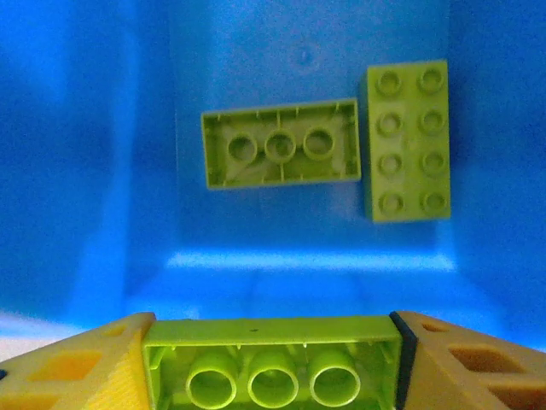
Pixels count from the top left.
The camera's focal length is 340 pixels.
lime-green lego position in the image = [271, 368]
